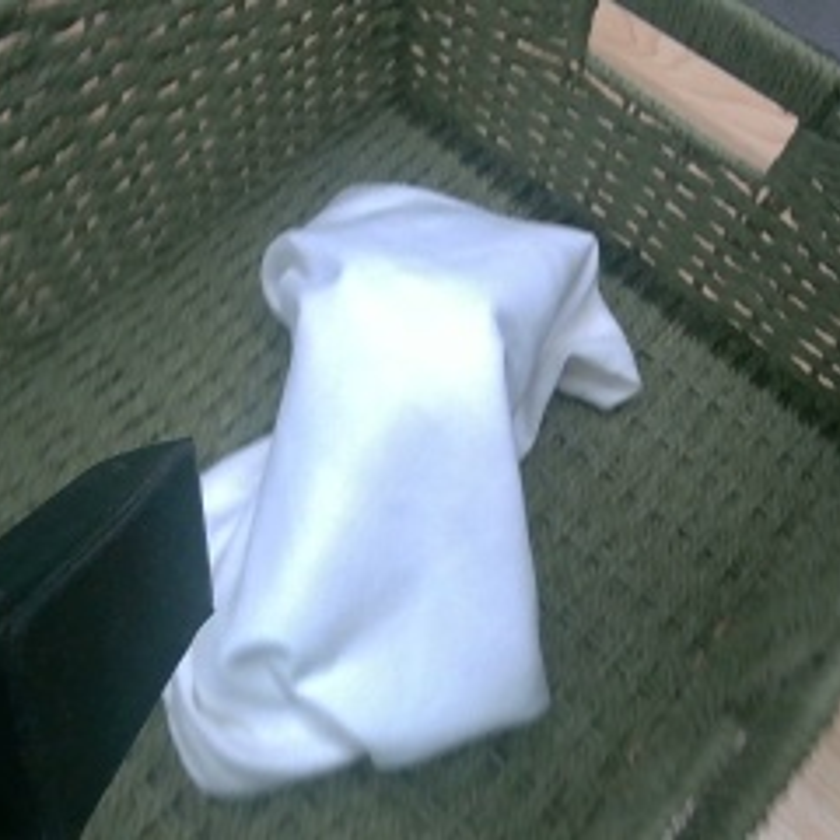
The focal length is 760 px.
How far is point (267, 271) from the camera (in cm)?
25.8
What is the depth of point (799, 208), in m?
0.249
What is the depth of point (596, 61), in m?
0.269
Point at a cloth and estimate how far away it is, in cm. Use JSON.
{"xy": [414, 488], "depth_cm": 20.0}
